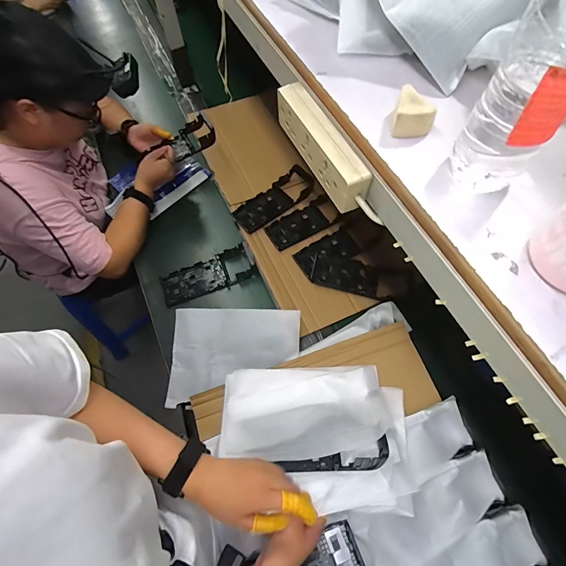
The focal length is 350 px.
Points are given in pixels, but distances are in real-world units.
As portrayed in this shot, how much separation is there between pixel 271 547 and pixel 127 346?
1163 mm

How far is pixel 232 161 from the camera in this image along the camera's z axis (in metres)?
1.159

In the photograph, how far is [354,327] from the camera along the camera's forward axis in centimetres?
69.8

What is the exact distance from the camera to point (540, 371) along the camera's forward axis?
257mm

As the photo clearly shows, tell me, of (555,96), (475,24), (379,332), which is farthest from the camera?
(379,332)

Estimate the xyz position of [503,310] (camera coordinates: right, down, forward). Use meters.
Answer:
(0.173, 0.022, 0.274)

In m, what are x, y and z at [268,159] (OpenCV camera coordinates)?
(-0.050, -0.420, 1.179)

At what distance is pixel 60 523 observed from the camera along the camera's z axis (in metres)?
0.221

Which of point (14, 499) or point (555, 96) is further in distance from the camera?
point (555, 96)

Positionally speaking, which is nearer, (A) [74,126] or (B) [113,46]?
(A) [74,126]

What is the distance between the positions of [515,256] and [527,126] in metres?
0.101

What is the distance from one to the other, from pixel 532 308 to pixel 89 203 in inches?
35.62

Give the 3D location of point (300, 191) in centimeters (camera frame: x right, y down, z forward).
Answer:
(4.6, -23.7, 90.1)

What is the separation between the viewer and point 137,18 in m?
1.290

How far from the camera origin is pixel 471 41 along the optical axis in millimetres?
370

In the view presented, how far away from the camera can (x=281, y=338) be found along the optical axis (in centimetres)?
70.1

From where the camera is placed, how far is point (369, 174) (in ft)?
1.177

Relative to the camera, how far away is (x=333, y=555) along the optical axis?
1.750ft

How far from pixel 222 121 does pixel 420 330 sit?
0.858 meters

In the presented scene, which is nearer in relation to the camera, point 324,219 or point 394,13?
point 394,13

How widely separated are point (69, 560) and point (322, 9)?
0.602m

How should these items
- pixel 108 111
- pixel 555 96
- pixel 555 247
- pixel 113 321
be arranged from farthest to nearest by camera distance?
pixel 113 321
pixel 108 111
pixel 555 247
pixel 555 96

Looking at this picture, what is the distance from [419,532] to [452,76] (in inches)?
24.37
